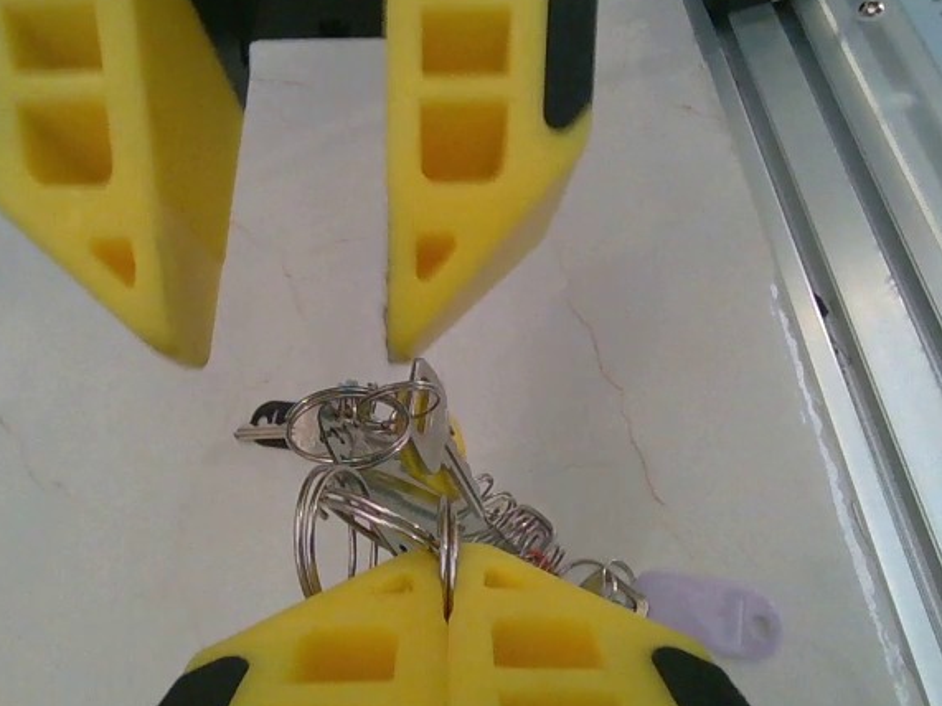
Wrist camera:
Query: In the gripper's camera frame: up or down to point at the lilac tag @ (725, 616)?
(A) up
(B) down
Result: B
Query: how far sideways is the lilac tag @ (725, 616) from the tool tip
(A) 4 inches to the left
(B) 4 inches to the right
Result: B
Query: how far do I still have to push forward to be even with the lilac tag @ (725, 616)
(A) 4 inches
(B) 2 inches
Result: A
